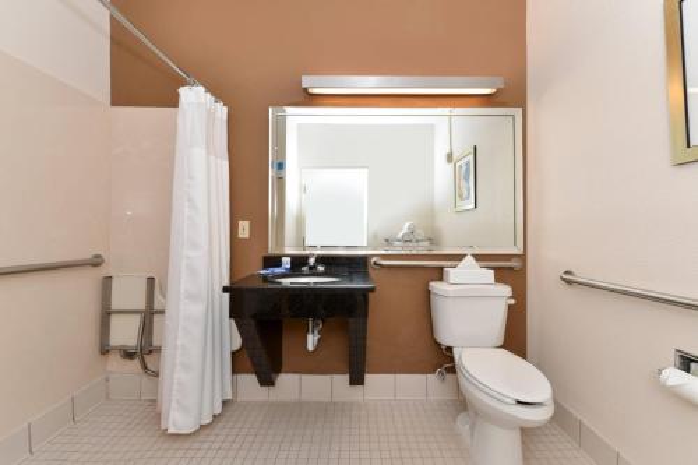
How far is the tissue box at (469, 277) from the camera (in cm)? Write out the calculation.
Edge pixels: (442, 276), (494, 276)
Actual size: about 27.3 cm
Apparent size = 494 - 442 = 52 px
Focal length: about 340 px
Depth = focal length * actual size / apparent size = 340 * 27.3 / 52 = 178.5 cm
